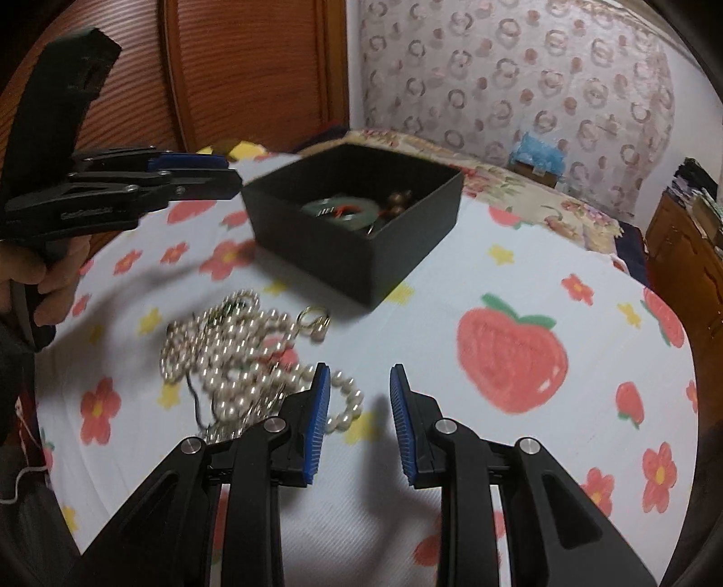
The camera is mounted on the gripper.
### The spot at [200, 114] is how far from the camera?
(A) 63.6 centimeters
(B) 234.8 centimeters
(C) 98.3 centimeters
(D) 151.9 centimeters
(A) 63.6 centimeters

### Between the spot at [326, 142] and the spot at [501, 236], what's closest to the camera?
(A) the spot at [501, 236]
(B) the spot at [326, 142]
(A) the spot at [501, 236]

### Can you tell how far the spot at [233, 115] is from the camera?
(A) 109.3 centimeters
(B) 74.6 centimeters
(B) 74.6 centimeters

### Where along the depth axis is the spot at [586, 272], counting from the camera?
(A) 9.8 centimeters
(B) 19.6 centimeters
(B) 19.6 centimeters

